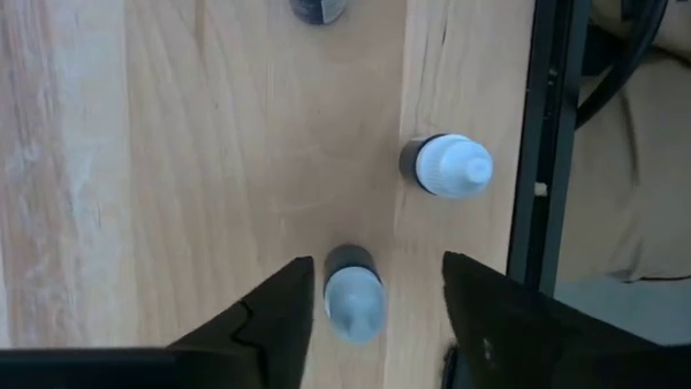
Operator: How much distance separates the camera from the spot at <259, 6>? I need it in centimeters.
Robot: It's 12.4 cm away.
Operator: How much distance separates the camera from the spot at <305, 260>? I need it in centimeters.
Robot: It's 9.9 cm away.
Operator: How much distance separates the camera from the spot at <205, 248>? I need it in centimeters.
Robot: It's 13.6 cm away.
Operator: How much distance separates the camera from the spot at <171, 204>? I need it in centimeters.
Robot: It's 13.2 cm away.
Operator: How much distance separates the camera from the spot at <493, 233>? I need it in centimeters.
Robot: It's 14.1 cm away.
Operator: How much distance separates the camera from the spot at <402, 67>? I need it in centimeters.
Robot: It's 12.9 cm away.
